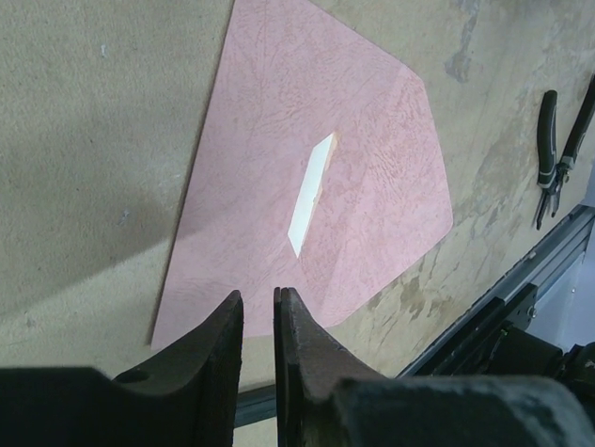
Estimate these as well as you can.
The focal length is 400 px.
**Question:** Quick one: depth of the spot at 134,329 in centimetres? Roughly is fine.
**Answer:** About 17 cm.

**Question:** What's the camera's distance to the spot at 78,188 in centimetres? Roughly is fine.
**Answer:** About 14 cm.

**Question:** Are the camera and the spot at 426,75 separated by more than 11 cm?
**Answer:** Yes.

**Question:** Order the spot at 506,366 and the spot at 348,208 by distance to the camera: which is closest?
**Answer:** The spot at 348,208.

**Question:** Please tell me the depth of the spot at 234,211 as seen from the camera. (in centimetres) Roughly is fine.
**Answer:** About 19 cm.

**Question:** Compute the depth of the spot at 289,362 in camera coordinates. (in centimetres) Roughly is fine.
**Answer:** About 8 cm.

